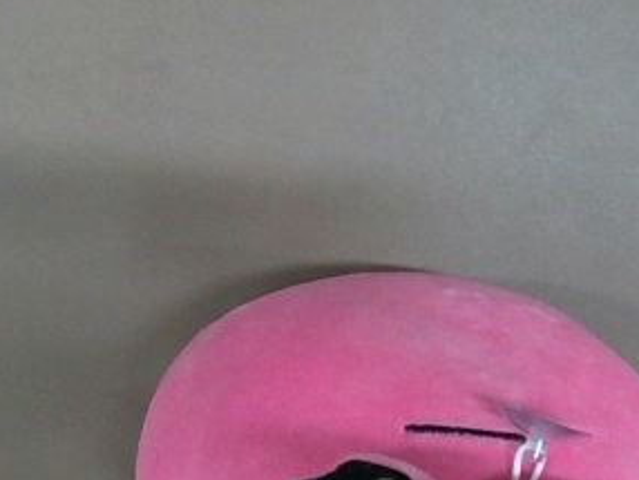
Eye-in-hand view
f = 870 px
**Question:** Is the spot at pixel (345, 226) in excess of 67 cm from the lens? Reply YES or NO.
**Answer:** NO.

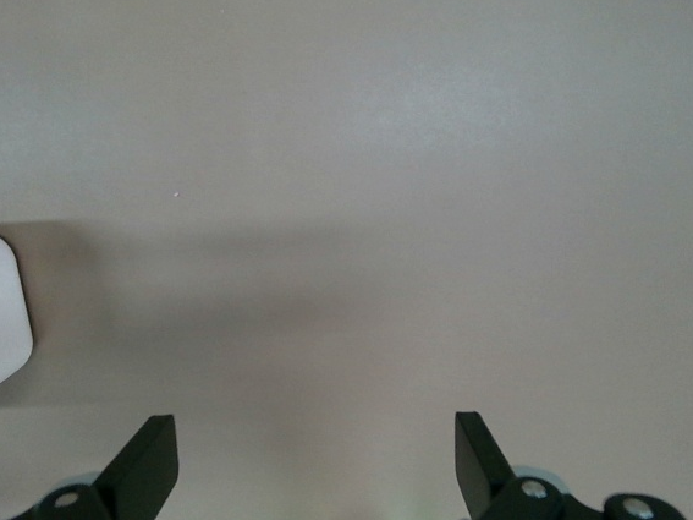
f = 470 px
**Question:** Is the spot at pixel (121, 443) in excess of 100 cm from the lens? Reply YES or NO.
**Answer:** NO.

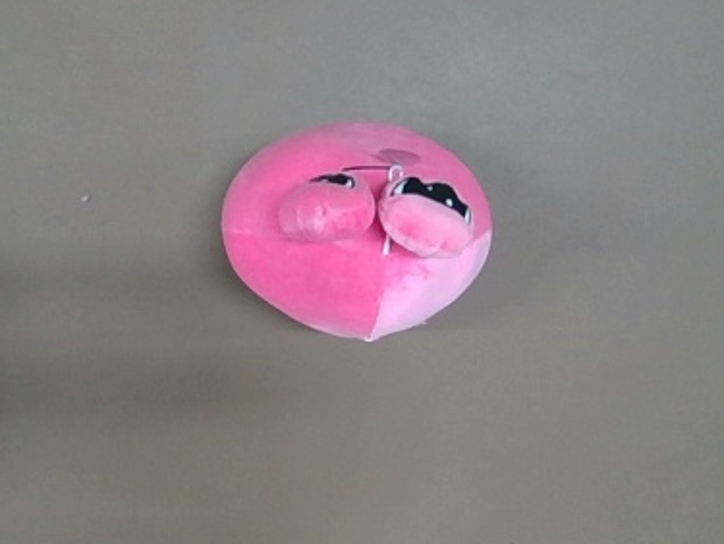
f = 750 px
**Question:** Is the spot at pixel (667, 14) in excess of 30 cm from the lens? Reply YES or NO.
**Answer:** YES.

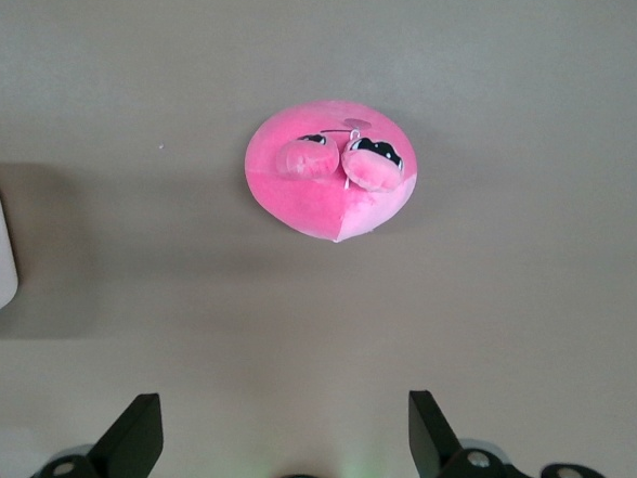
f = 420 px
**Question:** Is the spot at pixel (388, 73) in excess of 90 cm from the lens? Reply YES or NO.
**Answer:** NO.

